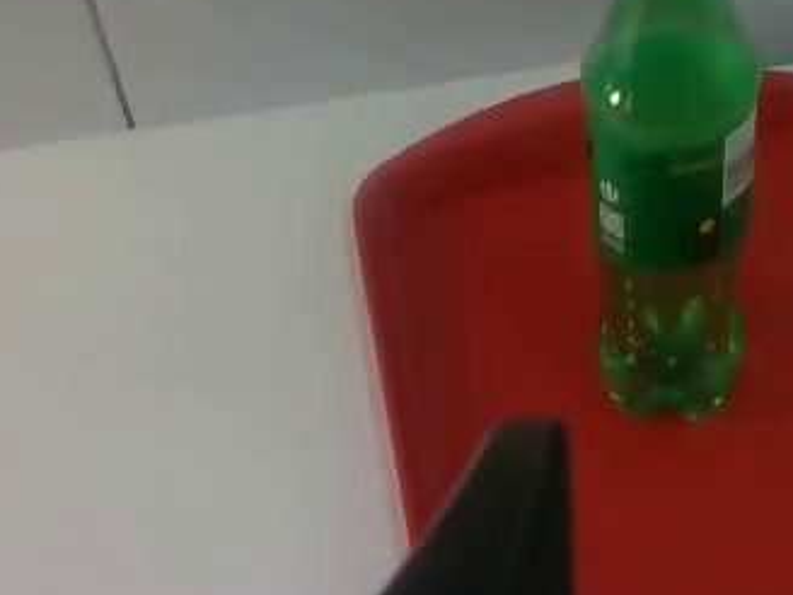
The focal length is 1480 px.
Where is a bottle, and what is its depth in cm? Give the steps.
Position in the image: (673, 68)
Opposite edges: (588, 136), (753, 136)
Size in the image = 753 - 588 = 165 px
Real size ≈ 5.6 cm
Depth = focal length × real size / size in the image = 1480 × 5.6 / 165 = 50.2 cm
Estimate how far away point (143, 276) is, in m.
0.659
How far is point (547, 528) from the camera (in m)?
0.096
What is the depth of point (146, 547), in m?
0.555
